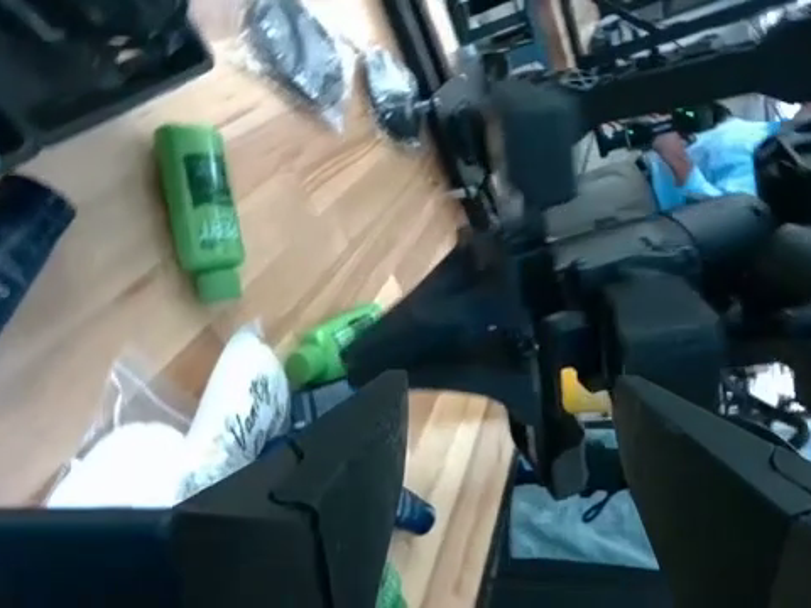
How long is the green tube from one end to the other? Looks like 10.0 cm.
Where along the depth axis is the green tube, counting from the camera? That's 30.5 cm.
